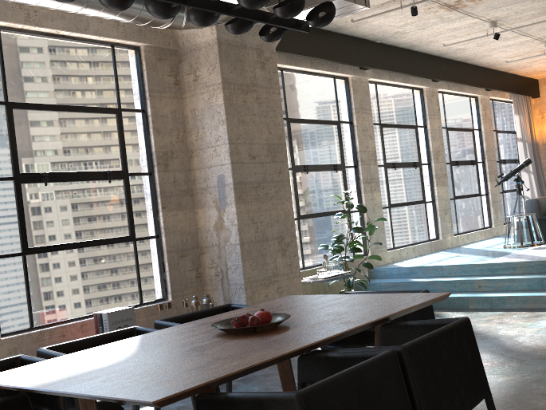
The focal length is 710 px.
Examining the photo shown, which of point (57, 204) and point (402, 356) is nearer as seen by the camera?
point (402, 356)

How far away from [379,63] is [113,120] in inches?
185

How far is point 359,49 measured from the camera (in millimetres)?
9749

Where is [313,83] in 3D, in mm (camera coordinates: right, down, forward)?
(538, -1604, 9332)

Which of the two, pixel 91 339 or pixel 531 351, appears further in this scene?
pixel 531 351

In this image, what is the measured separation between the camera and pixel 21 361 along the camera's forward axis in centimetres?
400

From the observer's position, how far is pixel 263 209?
7335 mm

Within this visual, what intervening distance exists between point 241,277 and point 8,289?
219 cm

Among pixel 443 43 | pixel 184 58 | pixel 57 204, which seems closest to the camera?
pixel 57 204

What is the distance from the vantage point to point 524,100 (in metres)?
14.9

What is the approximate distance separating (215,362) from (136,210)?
4.03m

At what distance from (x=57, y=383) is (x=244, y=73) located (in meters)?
4.80

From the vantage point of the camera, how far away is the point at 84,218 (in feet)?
21.1

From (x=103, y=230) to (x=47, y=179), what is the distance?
0.72 m

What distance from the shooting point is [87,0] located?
19.0ft

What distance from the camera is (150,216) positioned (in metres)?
7.01

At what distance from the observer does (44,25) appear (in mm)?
6158

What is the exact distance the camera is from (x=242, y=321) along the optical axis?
3.78 meters

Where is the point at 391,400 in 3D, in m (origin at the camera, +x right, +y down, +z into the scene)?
(0.48, 0.79, 2.85)

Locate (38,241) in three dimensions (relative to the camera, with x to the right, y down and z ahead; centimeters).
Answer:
(-197, 31, 607)

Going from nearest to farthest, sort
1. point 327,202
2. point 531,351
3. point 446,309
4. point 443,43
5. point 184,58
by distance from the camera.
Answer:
point 531,351
point 184,58
point 446,309
point 327,202
point 443,43

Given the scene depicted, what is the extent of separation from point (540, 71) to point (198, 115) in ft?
31.6
